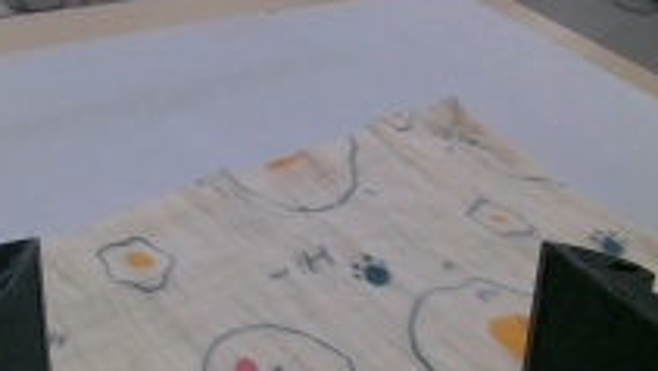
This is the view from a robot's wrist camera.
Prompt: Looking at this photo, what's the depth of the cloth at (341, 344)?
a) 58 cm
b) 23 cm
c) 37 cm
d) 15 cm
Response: b)

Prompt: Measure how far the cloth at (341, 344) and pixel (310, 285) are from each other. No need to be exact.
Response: 3 cm

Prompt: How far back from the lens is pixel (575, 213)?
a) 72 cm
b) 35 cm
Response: b)

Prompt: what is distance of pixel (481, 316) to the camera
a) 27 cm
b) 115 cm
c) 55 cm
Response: a)

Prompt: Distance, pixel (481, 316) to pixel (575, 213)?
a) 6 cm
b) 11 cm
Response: b)

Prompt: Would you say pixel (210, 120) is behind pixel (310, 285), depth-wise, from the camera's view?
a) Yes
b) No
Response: a)

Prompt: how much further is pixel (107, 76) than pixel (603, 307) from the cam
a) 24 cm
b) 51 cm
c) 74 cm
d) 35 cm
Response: a)

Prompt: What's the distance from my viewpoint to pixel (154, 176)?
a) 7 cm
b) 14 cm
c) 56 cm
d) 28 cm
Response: d)

